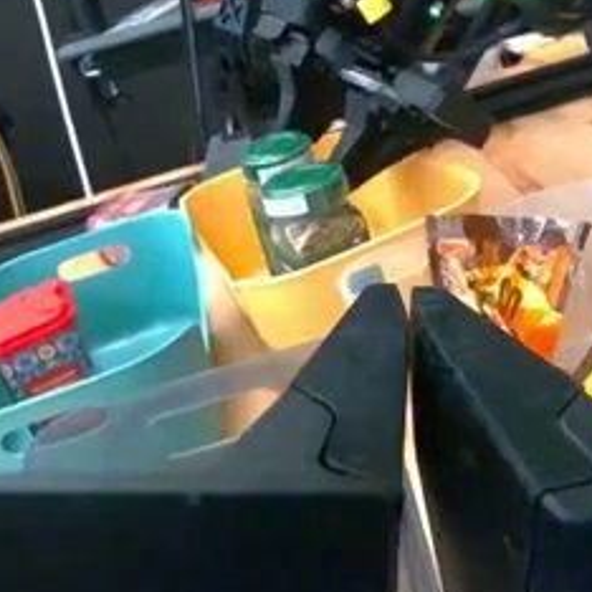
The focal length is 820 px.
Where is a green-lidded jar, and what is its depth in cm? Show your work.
Pixel: (314, 226)
Edge pixels: (260, 231), (348, 198)
Span in the image = sqrt((348 - 260)^2 + (231 - 198)^2) = 94 px
True span ≈ 4.9 cm
Distance = focal length * true span / span in the image = 820 * 4.9 / 94 = 42.7 cm
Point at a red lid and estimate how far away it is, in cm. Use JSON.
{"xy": [34, 314], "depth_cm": 42.1}
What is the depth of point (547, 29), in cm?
44.9
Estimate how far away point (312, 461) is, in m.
0.060
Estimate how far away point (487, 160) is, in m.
0.695
